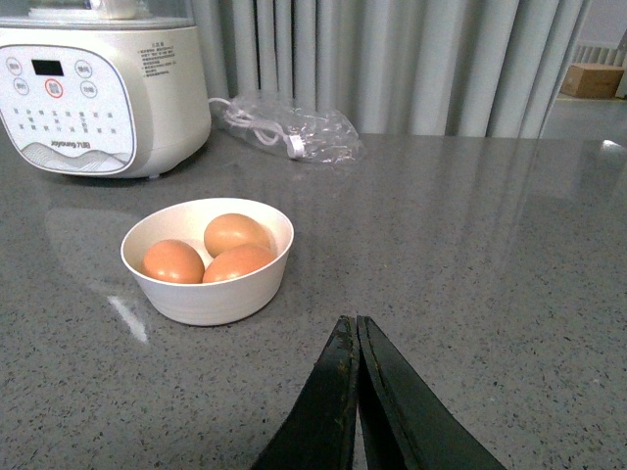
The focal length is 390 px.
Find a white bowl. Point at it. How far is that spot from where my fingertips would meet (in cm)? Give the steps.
Where the fingertips would meet: at (344, 327), depth ≈ 10.0 cm
White bowl: at (222, 303), depth ≈ 24.5 cm
Forward = object depth - fingertip depth = 24.5 - 10.0 = 14.5 cm
Right of the fingertips ≈ -6.5 cm
Down from the fingertips ≈ 1.7 cm
Total distance = √(forward² + right² + down²) = √(14.5² + (-6.5)² + 1.7²) = 16.0 cm
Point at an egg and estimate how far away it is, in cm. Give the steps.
Position in the image: (170, 261)
Opposite edges: (144, 256), (204, 266)
Size in pixels = √((204 - 144)² + (266 - 256)²) = 61 px
Physical size ≈ 4.0 cm
Depth = focal length · physical size / size in pixels = 390 · 4.0 / 61 = 25.6 cm
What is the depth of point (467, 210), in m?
0.427
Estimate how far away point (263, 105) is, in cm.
60.2
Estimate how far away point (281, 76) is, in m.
0.640
